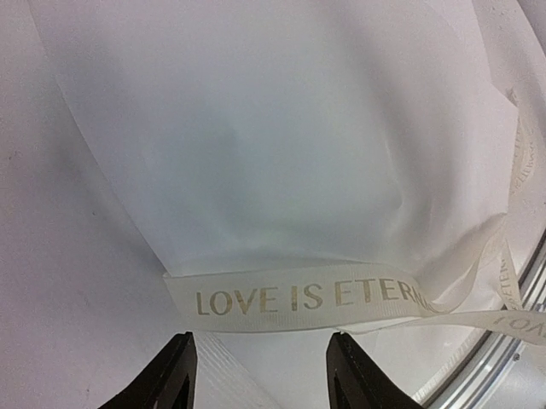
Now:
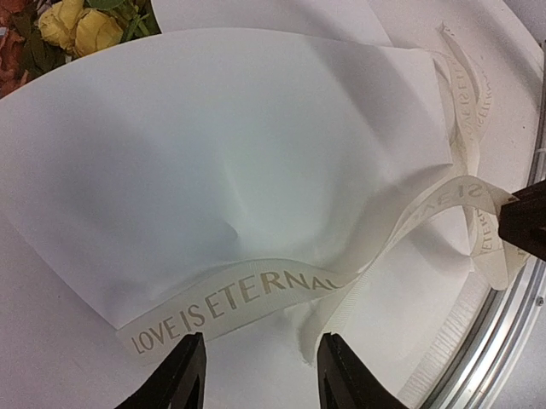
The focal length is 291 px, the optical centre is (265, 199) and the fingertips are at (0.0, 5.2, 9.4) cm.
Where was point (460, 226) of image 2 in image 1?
[492, 275]
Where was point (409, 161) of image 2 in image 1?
[489, 201]
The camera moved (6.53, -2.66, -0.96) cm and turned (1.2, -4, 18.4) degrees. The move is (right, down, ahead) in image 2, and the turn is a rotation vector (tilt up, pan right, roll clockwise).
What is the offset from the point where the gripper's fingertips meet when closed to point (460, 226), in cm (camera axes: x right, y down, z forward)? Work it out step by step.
In image 1: (492, 275)
Lens distortion: too large to triangulate
Estimated depth ≈ 16.3 cm
Right of the camera ≈ 12.9 cm
Down from the camera ≈ 1.8 cm
Offset = (right, down, depth) − fingertips = (12.9, 1.8, 16.3) − (0.0, 5.2, 9.4) = (12.9, -3.4, 6.9) cm
If I closed now, would that point be between the fingertips? no
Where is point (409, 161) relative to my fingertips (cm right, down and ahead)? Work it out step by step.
In image 1: (489, 201)
Lens distortion: too large to triangulate
Estimated depth ≈ 15.3 cm
Right of the camera ≈ 8.3 cm
Down from the camera ≈ -2.2 cm
Offset = (right, down, depth) − fingertips = (8.3, -2.2, 15.3) − (0.0, 5.2, 9.4) = (8.3, -7.4, 5.9) cm
If I closed now, would that point be between the fingertips? no
